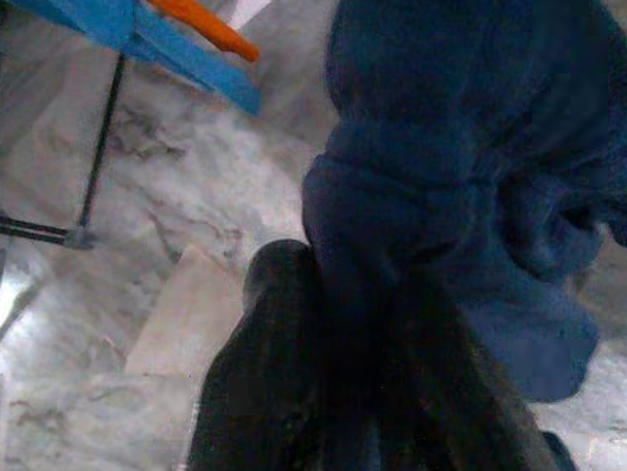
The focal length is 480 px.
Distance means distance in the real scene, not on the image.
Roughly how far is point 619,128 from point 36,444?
1.38 m

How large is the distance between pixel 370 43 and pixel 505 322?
7.9cm

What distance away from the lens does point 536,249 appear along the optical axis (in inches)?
4.64

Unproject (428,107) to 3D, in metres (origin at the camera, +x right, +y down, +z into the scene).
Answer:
(0.018, -0.020, 0.075)

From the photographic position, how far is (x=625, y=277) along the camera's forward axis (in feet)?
2.07

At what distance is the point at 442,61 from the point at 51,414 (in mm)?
1319

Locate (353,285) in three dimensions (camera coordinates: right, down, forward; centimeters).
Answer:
(0.6, 0.8, 7.5)

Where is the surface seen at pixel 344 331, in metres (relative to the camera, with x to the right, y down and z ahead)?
(0.005, 0.015, 0.075)

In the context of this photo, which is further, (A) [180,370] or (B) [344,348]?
(A) [180,370]

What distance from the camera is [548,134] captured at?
94 mm

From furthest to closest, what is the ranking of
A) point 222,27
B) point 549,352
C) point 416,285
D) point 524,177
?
1. point 222,27
2. point 549,352
3. point 524,177
4. point 416,285

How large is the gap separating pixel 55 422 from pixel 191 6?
3.209ft

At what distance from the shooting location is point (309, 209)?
8.0 cm

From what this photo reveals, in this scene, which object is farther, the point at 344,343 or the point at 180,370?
the point at 180,370

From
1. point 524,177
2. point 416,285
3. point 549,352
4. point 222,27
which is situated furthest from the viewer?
point 222,27

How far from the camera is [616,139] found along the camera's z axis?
10.1cm

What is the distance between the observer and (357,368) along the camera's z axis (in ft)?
0.24

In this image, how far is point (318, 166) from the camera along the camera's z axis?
80mm

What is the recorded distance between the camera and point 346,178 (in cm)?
7.6

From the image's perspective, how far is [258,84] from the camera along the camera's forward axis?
99.9 centimetres

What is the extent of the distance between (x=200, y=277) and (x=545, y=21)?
942mm

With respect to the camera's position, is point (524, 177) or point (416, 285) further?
point (524, 177)

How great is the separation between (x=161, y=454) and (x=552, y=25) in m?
1.03
